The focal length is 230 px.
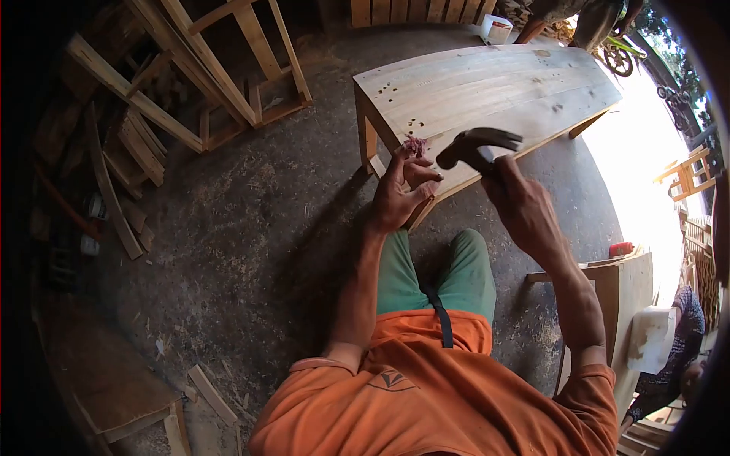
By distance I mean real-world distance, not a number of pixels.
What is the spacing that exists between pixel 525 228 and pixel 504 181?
59mm

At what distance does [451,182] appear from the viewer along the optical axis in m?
0.366

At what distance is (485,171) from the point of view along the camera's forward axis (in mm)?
254

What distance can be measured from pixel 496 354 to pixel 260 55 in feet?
5.679

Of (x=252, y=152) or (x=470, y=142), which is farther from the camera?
(x=252, y=152)

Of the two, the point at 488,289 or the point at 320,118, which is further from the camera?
the point at 320,118

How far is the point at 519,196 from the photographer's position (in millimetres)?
223

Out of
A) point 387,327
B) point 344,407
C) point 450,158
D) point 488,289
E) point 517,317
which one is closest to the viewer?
point 344,407

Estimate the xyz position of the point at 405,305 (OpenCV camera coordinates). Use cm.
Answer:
(6.9, 17.7, 51.4)

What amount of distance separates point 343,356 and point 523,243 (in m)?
0.308

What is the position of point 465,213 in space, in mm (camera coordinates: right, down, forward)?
(336, -56, 829)

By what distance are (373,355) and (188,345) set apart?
99.8cm

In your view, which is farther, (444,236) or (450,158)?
(444,236)

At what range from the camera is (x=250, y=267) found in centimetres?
80.1

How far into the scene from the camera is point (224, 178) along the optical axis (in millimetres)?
885

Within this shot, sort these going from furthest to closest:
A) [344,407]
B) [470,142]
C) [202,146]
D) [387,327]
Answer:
1. [202,146]
2. [387,327]
3. [470,142]
4. [344,407]

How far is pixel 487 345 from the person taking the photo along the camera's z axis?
47.0cm

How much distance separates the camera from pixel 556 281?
23.2 cm

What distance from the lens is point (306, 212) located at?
83.8cm

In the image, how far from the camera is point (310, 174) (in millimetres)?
869

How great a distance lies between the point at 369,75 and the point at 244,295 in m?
0.843

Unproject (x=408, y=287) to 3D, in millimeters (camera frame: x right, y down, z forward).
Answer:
(77, 139, 536)

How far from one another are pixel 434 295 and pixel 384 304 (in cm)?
13.3
